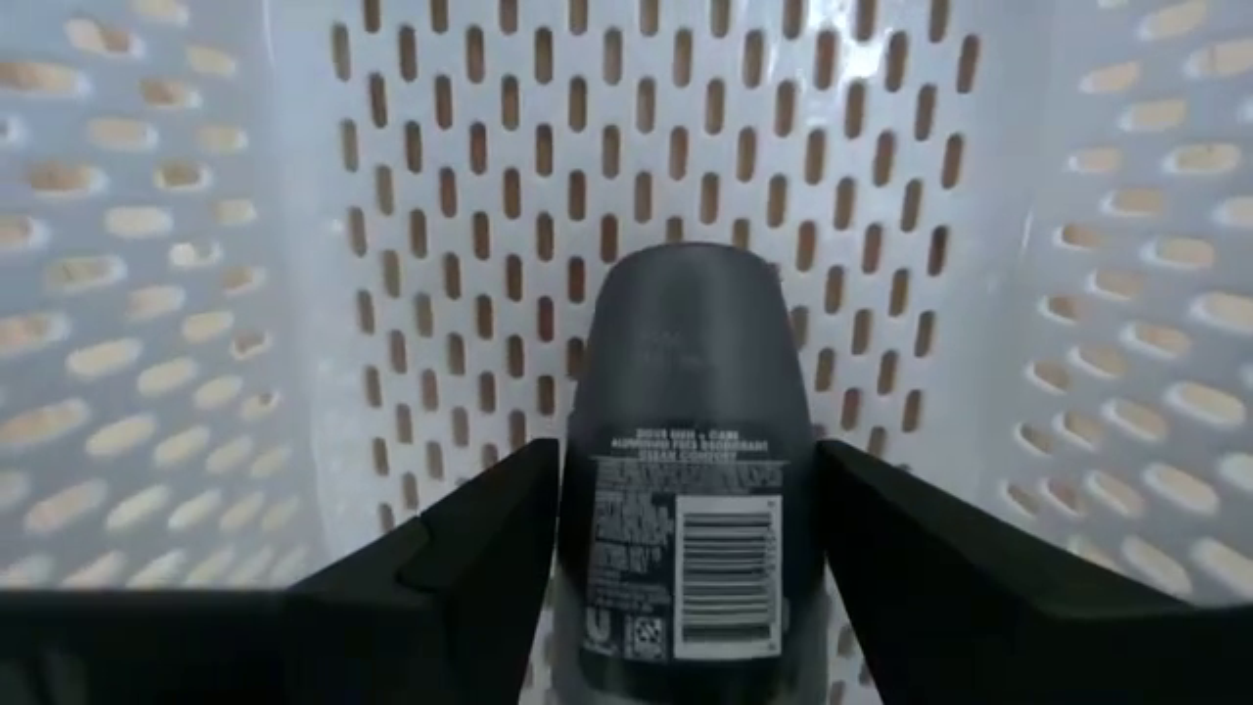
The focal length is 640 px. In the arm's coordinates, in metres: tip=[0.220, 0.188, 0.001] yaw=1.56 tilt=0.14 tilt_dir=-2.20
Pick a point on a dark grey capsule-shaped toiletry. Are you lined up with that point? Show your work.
Dark grey capsule-shaped toiletry: pixel (684, 451)
Going straight down, the gripper lands at: (688, 463)
Offset right in the image ≈ 0.000 m
Offset up in the image ≈ 0.012 m
Image right, in the arm's axes = (cos(yaw), sin(yaw)) = (cos(1.56), sin(1.56)) = (0.011, 1.000)
Image up, in the arm's axes = (-sin(yaw), cos(yaw)) = (-1.000, 0.011)
Move = offset right * image right + offset up * image up = 0.000 * (0.011, 1.000) + 0.012 * (-1.000, 0.011) = (-0.012, 0.000) m
Target = tip + move = (0.220, 0.188) + (-0.012, 0.000) = (0.208, 0.188) m
Distance to move = sqrt((-0.012)^2 + 0.000^2) = 0.012 m
Lined up (within 0.02 m)? 0.012 < 0.02, so yes
